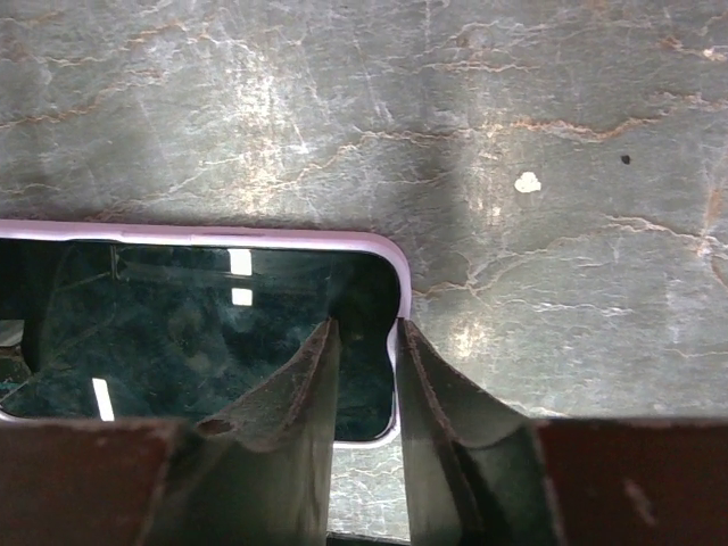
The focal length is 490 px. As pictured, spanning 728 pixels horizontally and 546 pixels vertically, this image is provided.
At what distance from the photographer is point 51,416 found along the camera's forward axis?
18.1 centimetres

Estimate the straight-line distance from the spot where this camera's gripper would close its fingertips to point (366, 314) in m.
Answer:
0.006

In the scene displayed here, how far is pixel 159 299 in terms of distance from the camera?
0.159 metres

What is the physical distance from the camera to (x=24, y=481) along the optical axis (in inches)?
1.28

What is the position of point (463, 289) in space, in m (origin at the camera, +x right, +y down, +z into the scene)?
(0.032, 0.005, 0.155)

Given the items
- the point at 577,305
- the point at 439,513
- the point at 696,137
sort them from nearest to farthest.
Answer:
1. the point at 439,513
2. the point at 696,137
3. the point at 577,305

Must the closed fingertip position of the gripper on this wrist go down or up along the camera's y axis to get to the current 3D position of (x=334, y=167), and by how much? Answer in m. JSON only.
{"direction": "up", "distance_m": 0.049}

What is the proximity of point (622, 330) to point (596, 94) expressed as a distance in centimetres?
7.4

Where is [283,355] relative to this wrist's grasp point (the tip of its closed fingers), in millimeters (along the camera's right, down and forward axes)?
(-27, 9, 13)

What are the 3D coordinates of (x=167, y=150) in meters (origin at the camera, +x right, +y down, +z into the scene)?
(-0.059, -0.037, 0.147)

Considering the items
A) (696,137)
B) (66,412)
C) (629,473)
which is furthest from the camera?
(66,412)

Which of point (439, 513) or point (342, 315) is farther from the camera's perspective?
point (342, 315)

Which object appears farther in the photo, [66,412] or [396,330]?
[66,412]

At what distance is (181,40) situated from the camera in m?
0.135

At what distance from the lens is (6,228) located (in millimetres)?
152

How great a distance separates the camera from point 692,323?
152mm

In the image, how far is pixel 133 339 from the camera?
166 millimetres

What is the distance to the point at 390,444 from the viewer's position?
7.14 inches

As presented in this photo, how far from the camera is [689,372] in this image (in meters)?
0.159

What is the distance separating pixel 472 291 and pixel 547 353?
0.034 m

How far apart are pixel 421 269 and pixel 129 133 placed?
3.83 inches

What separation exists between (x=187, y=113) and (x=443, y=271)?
9.0 cm

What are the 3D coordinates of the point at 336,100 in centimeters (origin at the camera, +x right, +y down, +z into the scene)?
(-0.8, -4.8, 13.8)

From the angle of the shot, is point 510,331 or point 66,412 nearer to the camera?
point 510,331

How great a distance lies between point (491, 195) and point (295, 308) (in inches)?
2.74

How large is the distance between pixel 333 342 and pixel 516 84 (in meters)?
0.088

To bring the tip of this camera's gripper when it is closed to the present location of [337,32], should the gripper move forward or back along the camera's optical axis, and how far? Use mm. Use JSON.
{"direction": "back", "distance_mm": 18}
